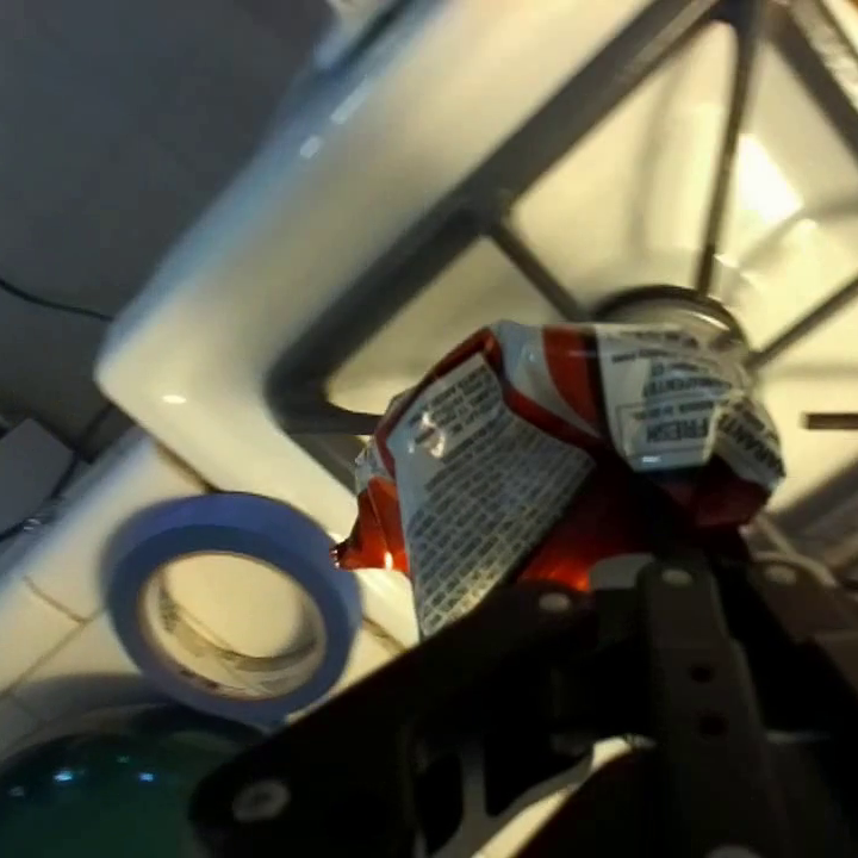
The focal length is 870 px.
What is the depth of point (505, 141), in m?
0.32
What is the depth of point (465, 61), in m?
0.30
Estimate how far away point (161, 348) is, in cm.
35.7
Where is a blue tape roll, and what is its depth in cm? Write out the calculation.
Pixel: (225, 683)
Edge pixels: (106, 570), (354, 636)
Apparent size = √((354 - 106)² + (636 - 570)²) = 257 px
Real size ≈ 10.8 cm
Distance = focal length · real size / apparent size = 870 · 10.8 / 257 = 36.6 cm
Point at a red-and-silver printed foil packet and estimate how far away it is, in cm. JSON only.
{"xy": [570, 418], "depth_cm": 15.8}
